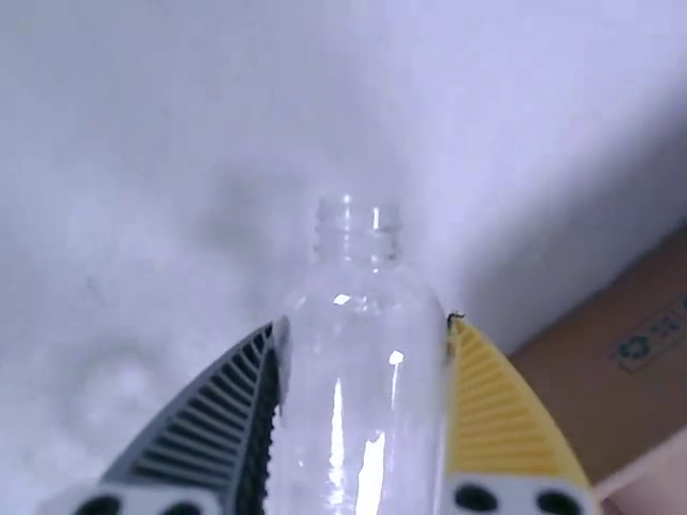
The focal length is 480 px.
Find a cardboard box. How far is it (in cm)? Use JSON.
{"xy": [607, 369], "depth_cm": 13.1}
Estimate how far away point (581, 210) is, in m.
0.14
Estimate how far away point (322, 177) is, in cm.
13.2
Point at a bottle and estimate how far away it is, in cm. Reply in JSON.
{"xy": [349, 396], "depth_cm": 11.5}
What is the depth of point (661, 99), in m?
0.13
